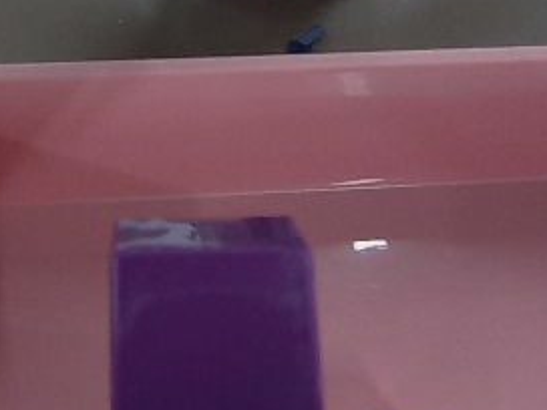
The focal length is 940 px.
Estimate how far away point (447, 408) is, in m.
0.31
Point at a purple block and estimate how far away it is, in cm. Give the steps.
Pixel: (216, 370)
Edge pixels: (112, 407), (319, 403)
Apparent size = sqrt((319 - 112)**2 + (407 - 403)**2) = 207 px
Physical size ~ 2.9 cm
Depth = focal length * physical size / apparent size = 940 * 2.9 / 207 = 13.2 cm
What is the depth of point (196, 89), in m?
0.25
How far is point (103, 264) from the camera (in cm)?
31.7
